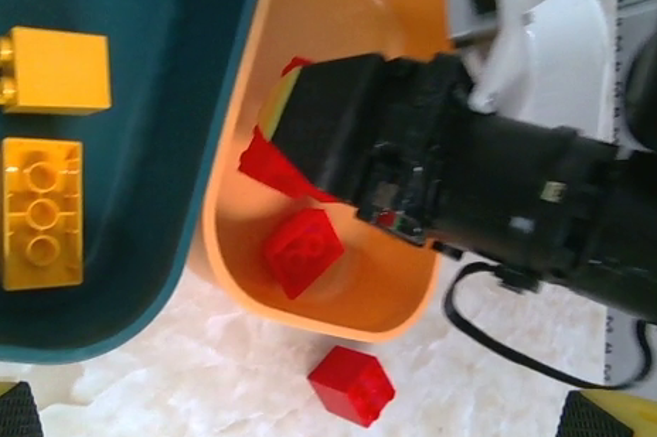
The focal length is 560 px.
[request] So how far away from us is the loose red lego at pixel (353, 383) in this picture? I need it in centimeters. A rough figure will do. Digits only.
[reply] 33
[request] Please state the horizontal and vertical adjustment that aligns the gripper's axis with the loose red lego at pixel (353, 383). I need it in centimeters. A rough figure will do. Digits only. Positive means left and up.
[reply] (-3, -17)
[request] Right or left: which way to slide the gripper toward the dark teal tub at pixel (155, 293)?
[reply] left
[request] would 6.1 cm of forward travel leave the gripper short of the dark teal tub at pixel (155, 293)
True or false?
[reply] true
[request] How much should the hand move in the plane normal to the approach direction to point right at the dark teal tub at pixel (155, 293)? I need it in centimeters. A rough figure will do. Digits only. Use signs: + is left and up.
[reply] (6, -6)
